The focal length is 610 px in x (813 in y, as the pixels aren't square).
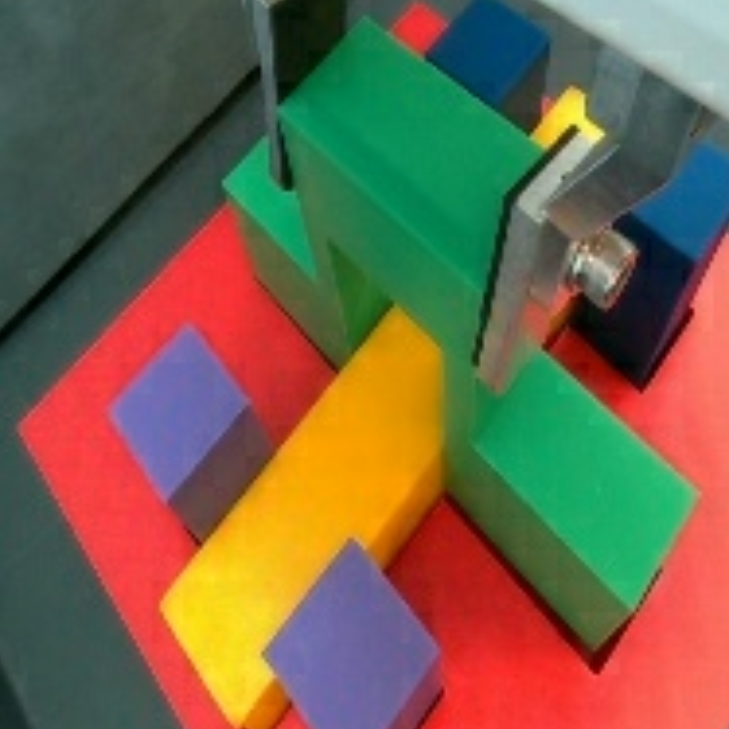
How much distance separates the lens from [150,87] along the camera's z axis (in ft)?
1.102

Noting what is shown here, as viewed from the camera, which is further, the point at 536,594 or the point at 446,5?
the point at 446,5

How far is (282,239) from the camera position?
21.1cm

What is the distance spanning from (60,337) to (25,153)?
7.3 centimetres

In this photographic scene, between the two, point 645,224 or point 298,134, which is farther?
point 645,224

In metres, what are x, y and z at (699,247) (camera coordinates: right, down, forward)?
(0.092, -0.024, 0.167)

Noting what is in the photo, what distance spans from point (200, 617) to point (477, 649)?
8.4cm

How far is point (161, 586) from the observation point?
0.206m

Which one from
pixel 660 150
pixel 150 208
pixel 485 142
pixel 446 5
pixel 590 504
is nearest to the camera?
pixel 660 150

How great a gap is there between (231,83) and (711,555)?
0.300 m

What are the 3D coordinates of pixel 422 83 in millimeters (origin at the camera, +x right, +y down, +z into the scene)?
(15, -52, 152)

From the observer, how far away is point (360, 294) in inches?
7.93

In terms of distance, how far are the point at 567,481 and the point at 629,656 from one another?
50mm

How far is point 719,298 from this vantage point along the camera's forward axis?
0.221 meters

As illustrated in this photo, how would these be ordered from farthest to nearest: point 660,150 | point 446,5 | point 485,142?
point 446,5 > point 485,142 > point 660,150

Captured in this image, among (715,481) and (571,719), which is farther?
(715,481)

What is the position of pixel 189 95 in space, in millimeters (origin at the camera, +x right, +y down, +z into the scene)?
(-100, -115, 346)

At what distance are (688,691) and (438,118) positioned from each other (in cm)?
14.2

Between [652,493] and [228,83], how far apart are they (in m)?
0.288

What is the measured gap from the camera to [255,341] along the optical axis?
0.780ft

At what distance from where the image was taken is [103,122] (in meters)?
0.327

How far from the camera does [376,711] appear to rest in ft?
0.442

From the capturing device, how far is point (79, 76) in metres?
0.319
